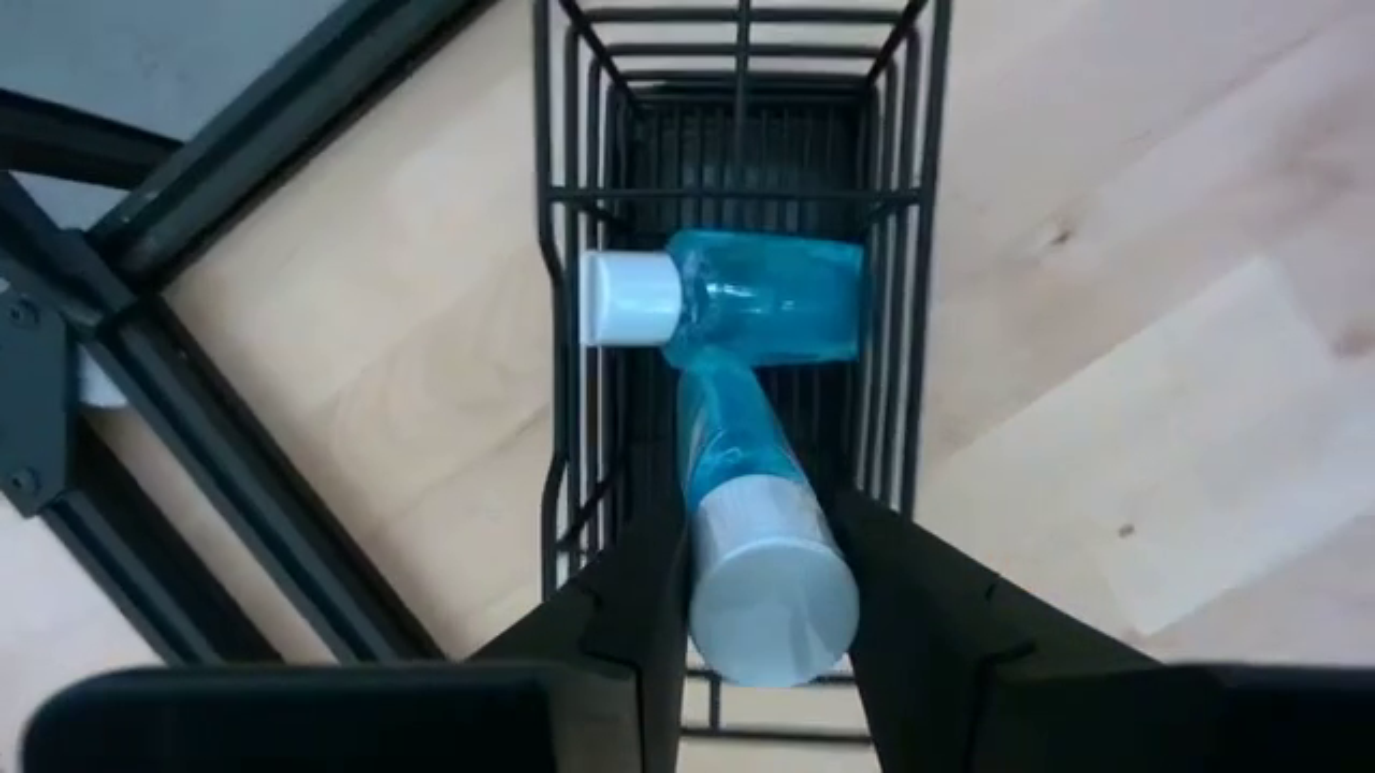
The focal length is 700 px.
Question: Can I get the width of the white cap seen at (776, 593) (centimetres)? Roughly is fine. Spell it out.
Answer: Two centimetres

Question: If I'm looking through this camera, how far away is the white cap seen at (776, 593) (centimetres)? Roughly is fine. Spell it out.
Answer: Eight centimetres

